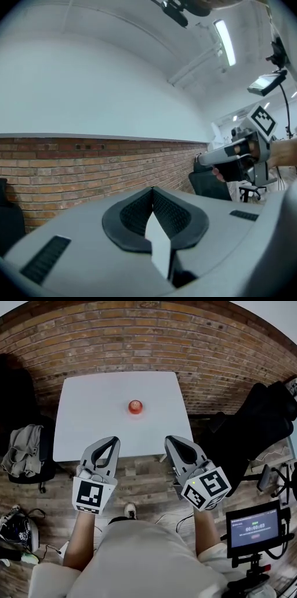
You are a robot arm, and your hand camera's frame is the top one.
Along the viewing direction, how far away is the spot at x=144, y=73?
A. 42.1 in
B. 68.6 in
A.
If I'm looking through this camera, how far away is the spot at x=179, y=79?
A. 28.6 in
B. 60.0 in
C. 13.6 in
B.
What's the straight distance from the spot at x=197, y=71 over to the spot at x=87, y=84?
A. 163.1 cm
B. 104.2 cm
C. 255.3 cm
C.
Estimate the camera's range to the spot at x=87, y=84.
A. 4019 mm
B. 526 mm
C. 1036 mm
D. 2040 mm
B.
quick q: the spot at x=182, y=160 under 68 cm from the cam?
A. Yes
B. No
B.
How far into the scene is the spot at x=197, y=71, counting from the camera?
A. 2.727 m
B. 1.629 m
B.
